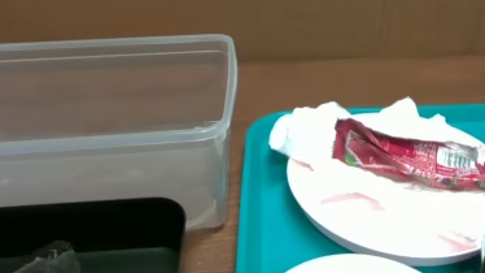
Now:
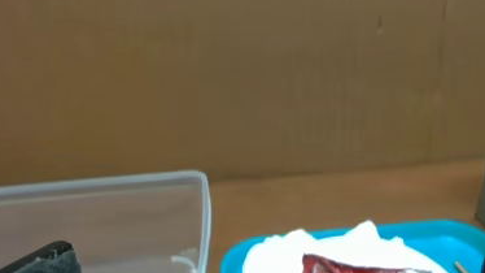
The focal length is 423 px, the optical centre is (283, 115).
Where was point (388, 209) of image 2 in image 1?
[427, 95]
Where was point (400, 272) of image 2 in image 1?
[441, 146]
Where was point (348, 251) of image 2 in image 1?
[384, 124]
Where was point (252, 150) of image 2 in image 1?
[281, 29]
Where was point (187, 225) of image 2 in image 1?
[211, 94]
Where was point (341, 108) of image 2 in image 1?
out of view
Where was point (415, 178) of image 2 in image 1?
[458, 67]
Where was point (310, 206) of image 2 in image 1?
[342, 87]
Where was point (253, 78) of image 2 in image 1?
out of view
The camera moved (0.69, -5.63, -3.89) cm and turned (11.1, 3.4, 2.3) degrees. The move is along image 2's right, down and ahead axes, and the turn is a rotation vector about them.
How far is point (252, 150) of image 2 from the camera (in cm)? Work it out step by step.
In image 1: (281, 29)
Lens distortion: small
With the camera's turn undone = (281, 29) rotated by (-11.1, -3.4, -2.3) degrees = (254, 113)
Parallax in y = 113 - 150 = -37 px
Pixels from centre = 113 - 115 = -2 px
Depth = (focal length * move down - pixels from centre * move ahead) / parallax = (423 * (-5.63) - (-2) * (-3.89)) / (-37) = (-2381.49 - 7.78) / (-37) = -2389.27 / (-37) = 64.6 cm
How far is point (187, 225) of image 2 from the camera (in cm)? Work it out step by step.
In image 1: (211, 94)
Lens distortion: small
With the camera's turn undone = (211, 94) rotated by (-11.1, -3.4, -2.3) degrees = (185, 180)
Parallax in y = 180 - 225 = -45 px
Pixels from centre = 180 - 115 = 65 px
Depth = (focal length * move down - pixels from centre * move ahead) / parallax = (423 * (-5.63) - 65 * (-3.89)) / (-45) = (-2381.49 - (-252.85)) / (-45) = -2128.64 / (-45) = 47.3 cm
